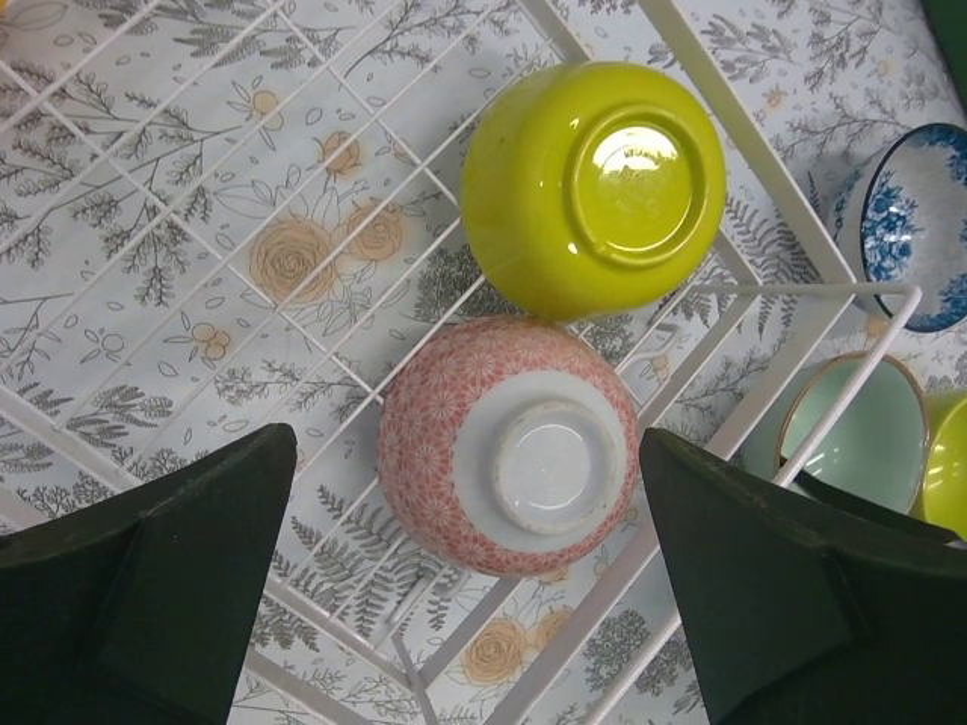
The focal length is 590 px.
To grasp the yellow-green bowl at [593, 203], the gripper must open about 0.103 m.
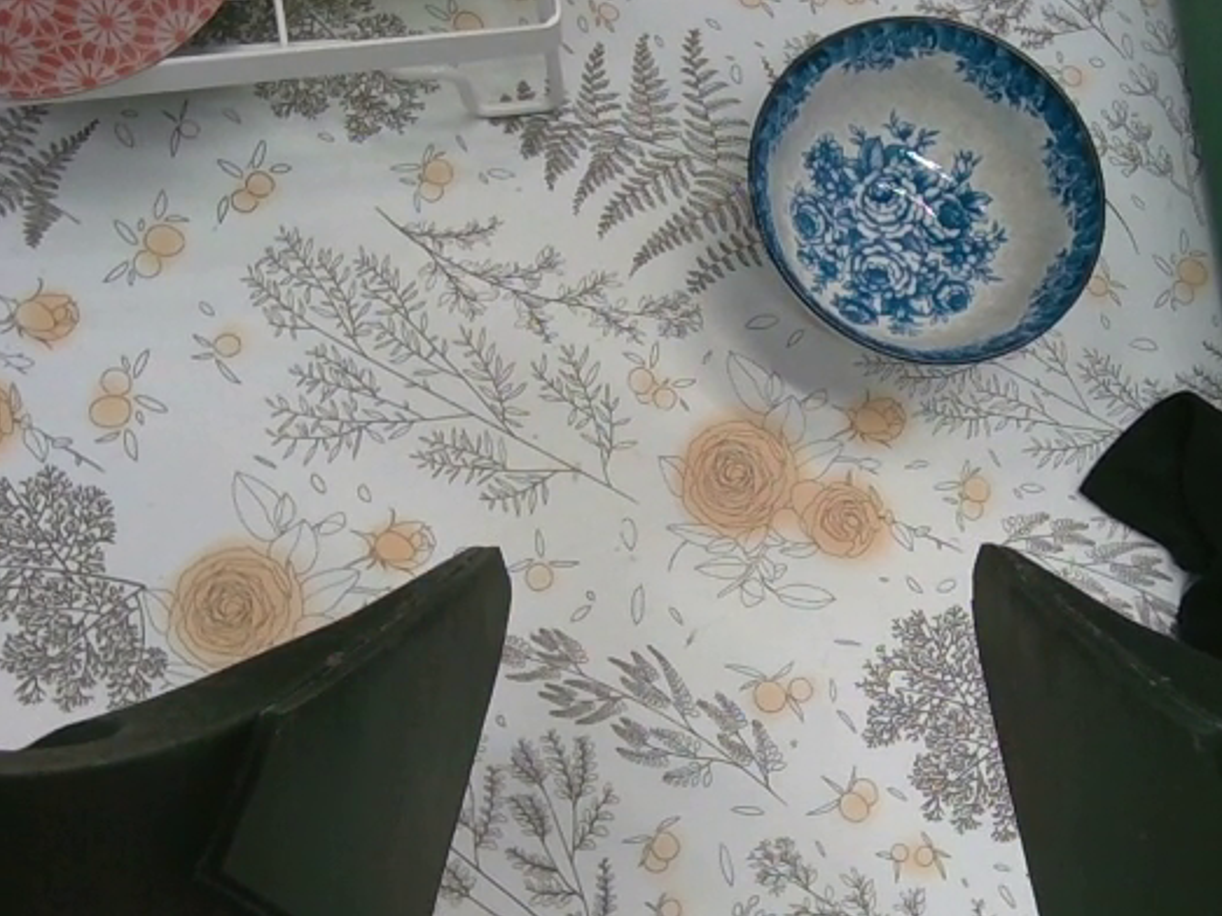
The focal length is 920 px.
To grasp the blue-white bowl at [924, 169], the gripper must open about 0.118 m.
